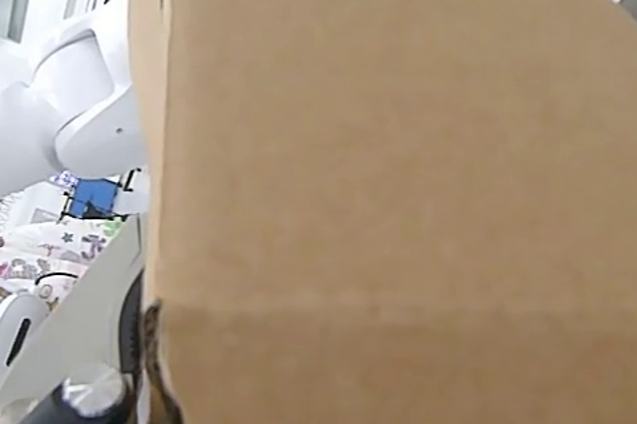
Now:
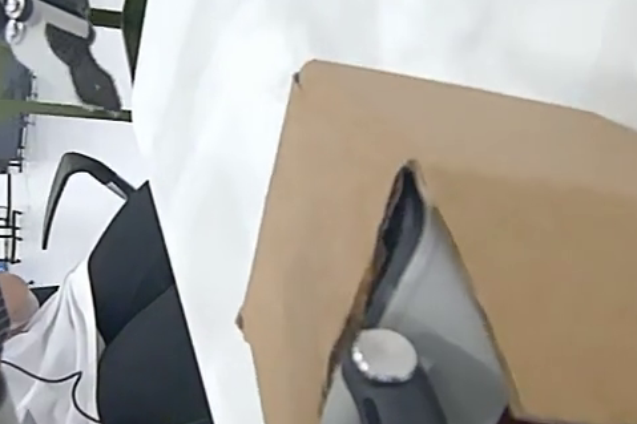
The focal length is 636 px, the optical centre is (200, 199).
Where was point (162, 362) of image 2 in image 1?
hidden
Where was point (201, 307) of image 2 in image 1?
hidden
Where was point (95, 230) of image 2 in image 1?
hidden
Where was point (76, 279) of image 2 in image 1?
hidden
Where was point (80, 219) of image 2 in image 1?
hidden
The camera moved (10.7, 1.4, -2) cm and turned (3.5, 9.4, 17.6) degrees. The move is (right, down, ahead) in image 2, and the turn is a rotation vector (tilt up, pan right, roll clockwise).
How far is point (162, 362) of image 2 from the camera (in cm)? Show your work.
In image 1: hidden, so can't triangulate
Estimated depth ~ 77.2 cm
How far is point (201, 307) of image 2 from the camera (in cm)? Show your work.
In image 1: hidden, so can't triangulate
Estimated depth ~ 47.8 cm
